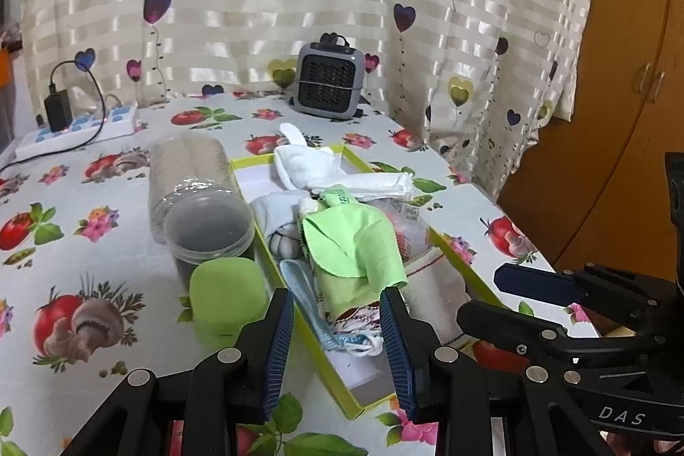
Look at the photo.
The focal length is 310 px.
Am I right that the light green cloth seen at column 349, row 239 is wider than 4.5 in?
No
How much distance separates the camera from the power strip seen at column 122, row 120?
15.7 in
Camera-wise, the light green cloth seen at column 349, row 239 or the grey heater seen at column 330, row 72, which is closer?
The light green cloth
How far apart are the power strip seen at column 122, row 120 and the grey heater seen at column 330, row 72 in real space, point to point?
14.2 in
